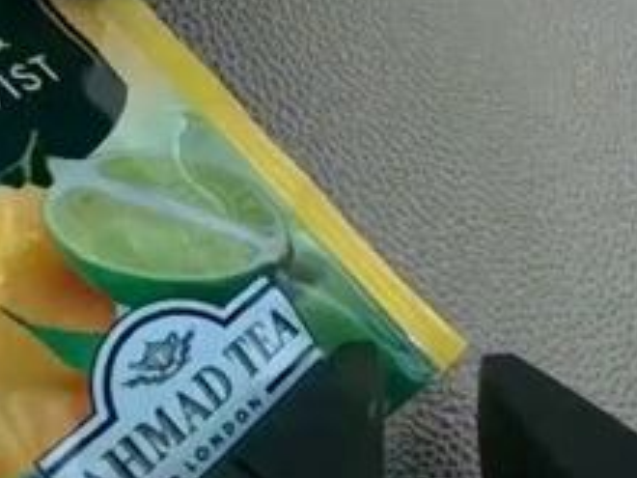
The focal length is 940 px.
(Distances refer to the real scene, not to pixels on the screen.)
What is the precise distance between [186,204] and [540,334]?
1.92 inches

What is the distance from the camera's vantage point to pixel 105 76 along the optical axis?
112 millimetres

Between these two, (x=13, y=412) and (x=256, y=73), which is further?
(x=256, y=73)

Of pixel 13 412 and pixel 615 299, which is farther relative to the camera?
pixel 615 299

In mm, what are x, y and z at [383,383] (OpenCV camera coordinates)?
(7, 16, 101)

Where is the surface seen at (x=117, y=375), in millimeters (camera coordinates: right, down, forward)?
(-21, 14, 98)

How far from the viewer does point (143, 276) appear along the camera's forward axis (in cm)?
10.3

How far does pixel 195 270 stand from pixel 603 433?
4.7 cm

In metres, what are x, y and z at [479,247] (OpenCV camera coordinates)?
(0.021, 0.001, 0.124)

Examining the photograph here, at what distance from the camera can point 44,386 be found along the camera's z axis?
0.095 m

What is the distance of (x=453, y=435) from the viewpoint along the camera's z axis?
11.3cm

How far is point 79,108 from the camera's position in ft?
0.356

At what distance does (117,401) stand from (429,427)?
38 millimetres

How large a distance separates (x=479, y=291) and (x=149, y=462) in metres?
0.048

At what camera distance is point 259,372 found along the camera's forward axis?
0.104 m

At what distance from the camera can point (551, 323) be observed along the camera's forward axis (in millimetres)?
123

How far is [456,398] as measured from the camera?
11.5 centimetres

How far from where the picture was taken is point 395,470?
109 millimetres
